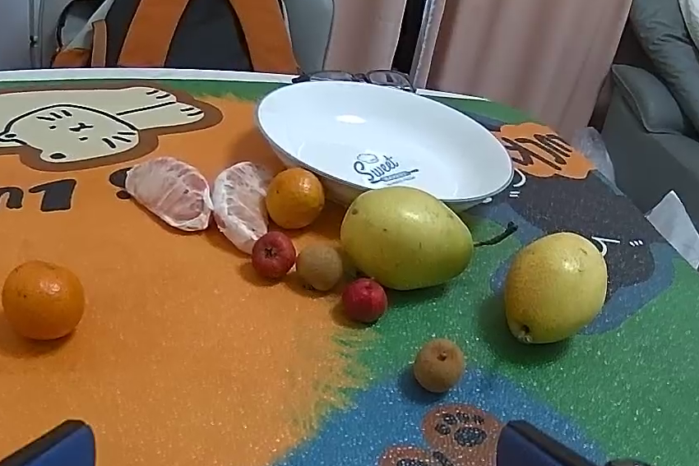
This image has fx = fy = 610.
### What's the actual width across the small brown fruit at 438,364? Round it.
1 inch

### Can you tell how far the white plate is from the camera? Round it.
21 inches

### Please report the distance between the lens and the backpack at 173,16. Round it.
32 inches

